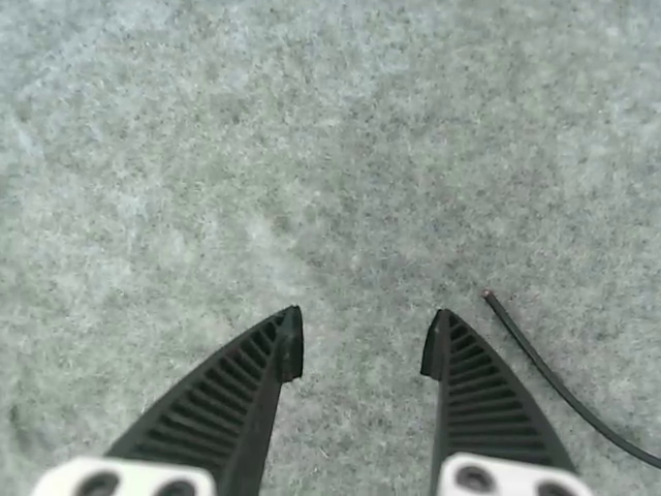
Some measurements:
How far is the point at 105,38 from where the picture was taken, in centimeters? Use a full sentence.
The distance from the camera to the point at 105,38 is 17.2 cm.

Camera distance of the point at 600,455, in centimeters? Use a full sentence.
The depth of the point at 600,455 is 16.8 cm.

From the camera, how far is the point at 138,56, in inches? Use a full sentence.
The point at 138,56 is at a depth of 6.8 in.

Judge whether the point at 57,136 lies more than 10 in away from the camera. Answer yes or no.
No.

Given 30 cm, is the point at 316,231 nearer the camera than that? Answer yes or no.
Yes.

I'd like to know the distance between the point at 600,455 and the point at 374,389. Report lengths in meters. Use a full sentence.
The distance of the point at 600,455 from the point at 374,389 is about 0.085 m.

